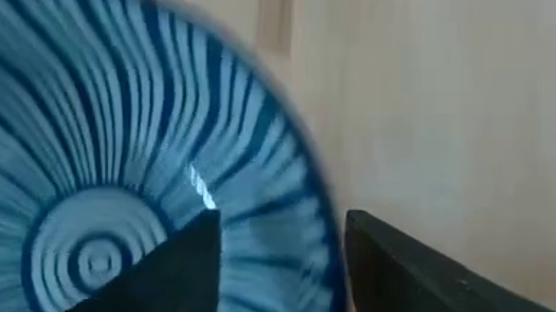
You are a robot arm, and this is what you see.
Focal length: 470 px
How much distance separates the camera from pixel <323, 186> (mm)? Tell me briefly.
About 128 mm.

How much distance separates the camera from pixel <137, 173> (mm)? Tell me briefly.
About 132 mm.

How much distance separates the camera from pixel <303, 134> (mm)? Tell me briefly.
About 130 mm.

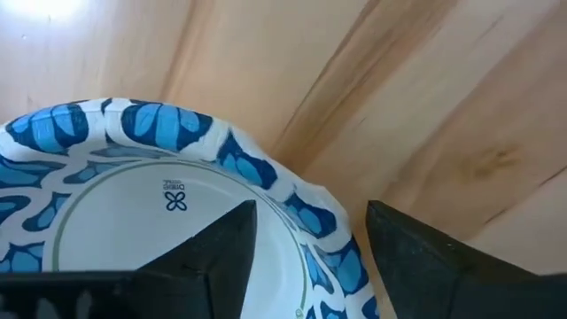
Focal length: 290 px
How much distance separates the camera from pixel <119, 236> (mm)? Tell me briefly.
About 142 mm.

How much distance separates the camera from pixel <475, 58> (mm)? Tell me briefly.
About 87 mm.

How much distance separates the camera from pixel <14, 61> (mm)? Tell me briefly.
About 144 mm.

